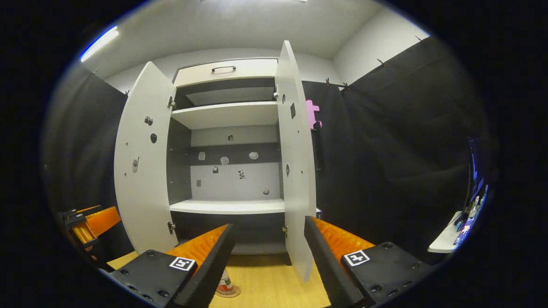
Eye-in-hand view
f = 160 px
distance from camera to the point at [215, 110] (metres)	0.571
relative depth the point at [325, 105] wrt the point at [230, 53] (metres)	-0.593
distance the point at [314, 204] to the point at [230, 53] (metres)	2.432
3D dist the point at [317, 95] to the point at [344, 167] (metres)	0.693
